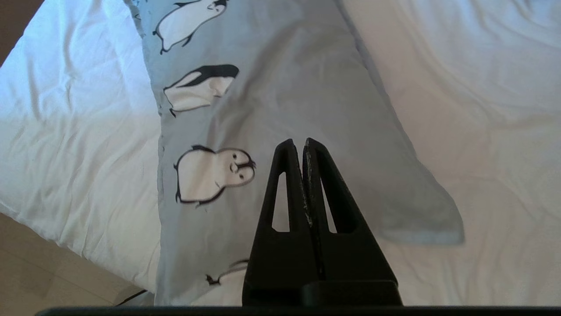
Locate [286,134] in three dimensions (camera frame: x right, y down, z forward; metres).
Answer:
(0.006, -0.026, 0.304)

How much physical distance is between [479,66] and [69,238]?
2.493 feet

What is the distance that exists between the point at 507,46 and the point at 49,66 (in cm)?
87.1

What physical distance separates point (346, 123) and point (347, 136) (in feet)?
0.050

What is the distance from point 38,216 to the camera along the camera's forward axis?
50.9 cm

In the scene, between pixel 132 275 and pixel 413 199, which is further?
pixel 132 275

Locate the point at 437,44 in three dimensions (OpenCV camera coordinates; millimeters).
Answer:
(272, -199, 484)

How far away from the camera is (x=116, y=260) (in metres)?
0.469

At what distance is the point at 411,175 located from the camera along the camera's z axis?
296 mm

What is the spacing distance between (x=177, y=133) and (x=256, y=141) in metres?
0.115

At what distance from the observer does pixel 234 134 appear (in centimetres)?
31.2

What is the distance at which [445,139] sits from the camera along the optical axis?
434mm

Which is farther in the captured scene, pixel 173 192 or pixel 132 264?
pixel 132 264

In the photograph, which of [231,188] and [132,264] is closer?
[231,188]

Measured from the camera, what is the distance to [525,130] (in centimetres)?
42.1

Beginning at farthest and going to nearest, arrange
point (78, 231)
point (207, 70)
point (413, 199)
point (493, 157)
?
point (78, 231) → point (493, 157) → point (207, 70) → point (413, 199)

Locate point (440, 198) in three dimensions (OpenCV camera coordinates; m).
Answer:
(0.170, 0.042, 0.299)

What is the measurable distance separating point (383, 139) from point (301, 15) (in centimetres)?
18.0

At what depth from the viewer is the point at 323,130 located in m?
0.297

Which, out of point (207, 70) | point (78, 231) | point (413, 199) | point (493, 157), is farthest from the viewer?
point (78, 231)

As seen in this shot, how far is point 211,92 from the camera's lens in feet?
1.091

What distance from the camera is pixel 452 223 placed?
299 mm

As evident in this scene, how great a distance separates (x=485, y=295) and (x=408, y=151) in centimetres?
23.2
